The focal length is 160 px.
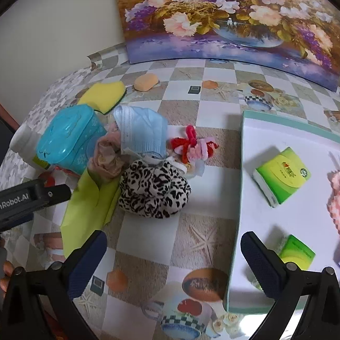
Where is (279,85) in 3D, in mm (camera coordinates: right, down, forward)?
(223, -181, 241)

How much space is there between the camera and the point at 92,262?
0.076 m

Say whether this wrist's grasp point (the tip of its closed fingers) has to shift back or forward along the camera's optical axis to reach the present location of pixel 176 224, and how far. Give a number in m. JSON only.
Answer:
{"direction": "forward", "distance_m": 0.043}

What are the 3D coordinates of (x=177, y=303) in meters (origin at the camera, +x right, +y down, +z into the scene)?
(0.008, 0.141, 0.127)

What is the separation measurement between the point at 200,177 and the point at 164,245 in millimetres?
87

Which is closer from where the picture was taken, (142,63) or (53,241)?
(53,241)

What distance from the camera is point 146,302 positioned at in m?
0.132

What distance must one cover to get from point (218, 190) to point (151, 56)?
1.242 feet

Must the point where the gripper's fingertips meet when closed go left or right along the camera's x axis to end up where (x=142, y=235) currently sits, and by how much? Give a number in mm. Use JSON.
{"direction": "left", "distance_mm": 34}

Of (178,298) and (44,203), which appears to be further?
(178,298)

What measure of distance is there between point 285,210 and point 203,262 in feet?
0.364

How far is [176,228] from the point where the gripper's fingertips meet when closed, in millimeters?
44

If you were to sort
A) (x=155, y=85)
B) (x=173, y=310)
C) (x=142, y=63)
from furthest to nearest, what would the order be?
1. (x=142, y=63)
2. (x=155, y=85)
3. (x=173, y=310)

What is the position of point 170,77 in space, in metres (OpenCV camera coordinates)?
(0.001, -0.194, 0.297)

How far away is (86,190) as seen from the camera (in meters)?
0.188

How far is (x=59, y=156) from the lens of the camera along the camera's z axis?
14.3cm

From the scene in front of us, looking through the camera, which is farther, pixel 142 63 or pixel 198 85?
pixel 142 63

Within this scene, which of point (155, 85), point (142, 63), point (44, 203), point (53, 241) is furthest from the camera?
point (142, 63)

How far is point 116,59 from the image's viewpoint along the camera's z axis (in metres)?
0.400

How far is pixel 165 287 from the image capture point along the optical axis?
0.138 m

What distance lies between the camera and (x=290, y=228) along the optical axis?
136 mm

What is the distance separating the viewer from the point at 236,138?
0.203m

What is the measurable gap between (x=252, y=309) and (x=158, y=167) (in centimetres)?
17.5

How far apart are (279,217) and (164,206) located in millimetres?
131

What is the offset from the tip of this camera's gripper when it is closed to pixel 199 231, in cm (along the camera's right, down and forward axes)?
(2.9, 1.8, 3.5)

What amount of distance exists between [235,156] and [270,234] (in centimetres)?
10.4

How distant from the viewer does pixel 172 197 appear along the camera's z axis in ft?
0.521
